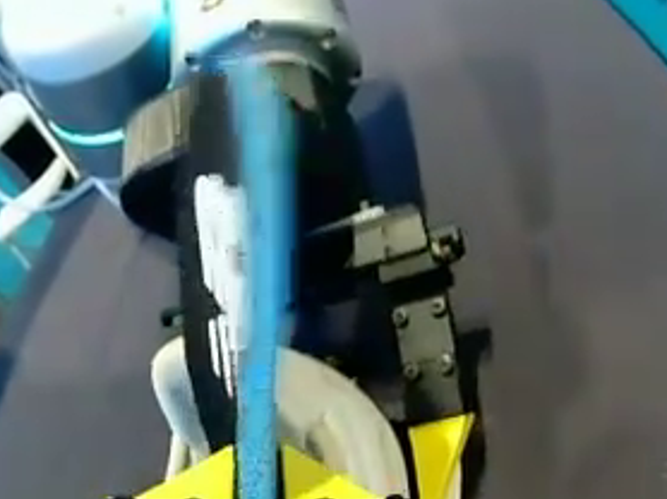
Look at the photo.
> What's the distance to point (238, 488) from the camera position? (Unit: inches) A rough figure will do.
Around 4in
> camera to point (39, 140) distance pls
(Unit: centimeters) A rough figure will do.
Around 212cm
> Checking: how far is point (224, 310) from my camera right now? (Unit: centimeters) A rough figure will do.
Around 13cm
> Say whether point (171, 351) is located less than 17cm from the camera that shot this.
Yes
